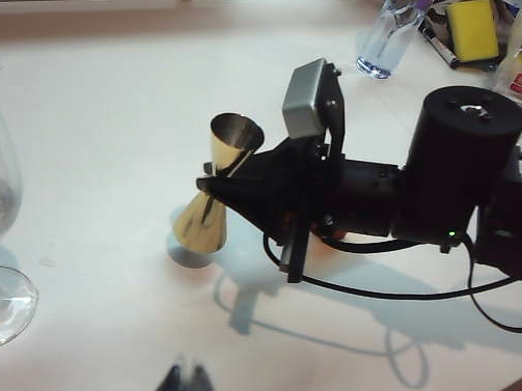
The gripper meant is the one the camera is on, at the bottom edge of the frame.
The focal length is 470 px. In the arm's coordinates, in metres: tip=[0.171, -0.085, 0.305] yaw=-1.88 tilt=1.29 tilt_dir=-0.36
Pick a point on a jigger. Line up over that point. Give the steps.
Jigger: pixel (202, 217)
Where the gripper would land: below the image
Offset right in the image ≈ 0.016 m
Offset up in the image ≈ 0.241 m
Image right, in the arm's axes = (cos(yaw), sin(yaw)) = (cos(-1.88), sin(-1.88)) = (-0.304, -0.953)
Image up, in the arm's axes = (-sin(yaw), cos(yaw)) = (0.953, -0.304)
Move = offset right × image right + offset up × image up = 0.016 × (-0.304, -0.953) + 0.241 × (0.953, -0.304) = (0.225, -0.089) m
New position = tip + move = (0.171, -0.085) + (0.225, -0.089) = (0.396, -0.174) m
Length of the move = √(0.225² + (-0.089)²) = 0.242 m
Already lined up (within 0.02 m)? 0.242 ≥ 0.02, so no
